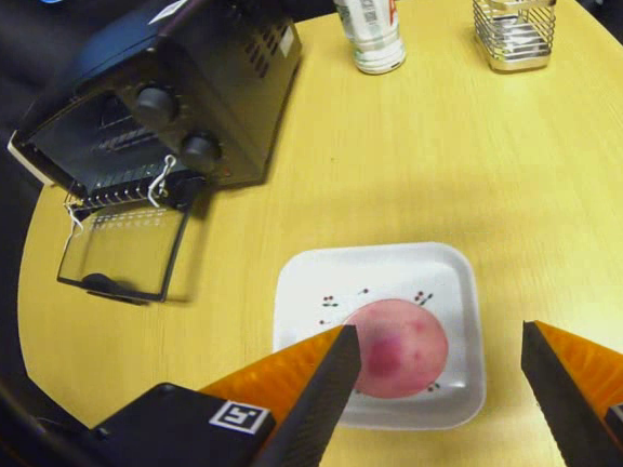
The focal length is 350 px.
In camera coordinates, the white square plate @ <348, 285> has a depth of 28cm.
From the lens, the black toaster oven @ <170, 81> is about 23cm away.
Of the white bottle @ <366, 3> and the wooden table @ <566, 195>, the one farther from the camera is the white bottle.
